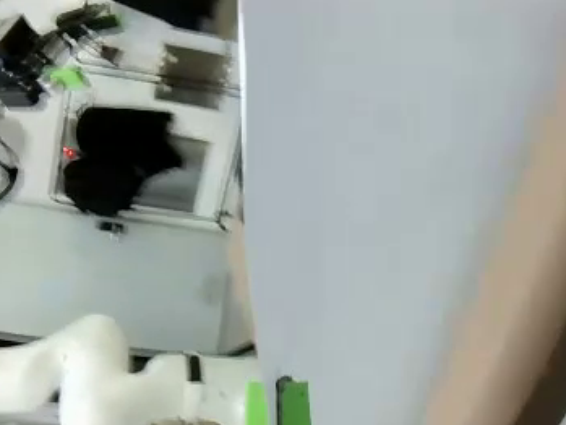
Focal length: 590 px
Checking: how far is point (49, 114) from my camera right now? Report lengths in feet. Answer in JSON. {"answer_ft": 14.7}
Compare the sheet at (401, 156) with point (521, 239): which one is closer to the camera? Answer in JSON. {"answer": "sheet at (401, 156)"}
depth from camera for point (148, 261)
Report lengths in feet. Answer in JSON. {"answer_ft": 16.7}
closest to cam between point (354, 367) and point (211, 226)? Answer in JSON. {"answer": "point (354, 367)"}
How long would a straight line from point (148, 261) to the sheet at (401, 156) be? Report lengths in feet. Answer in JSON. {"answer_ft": 16.7}
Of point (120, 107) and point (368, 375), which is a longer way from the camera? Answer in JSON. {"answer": "point (120, 107)"}
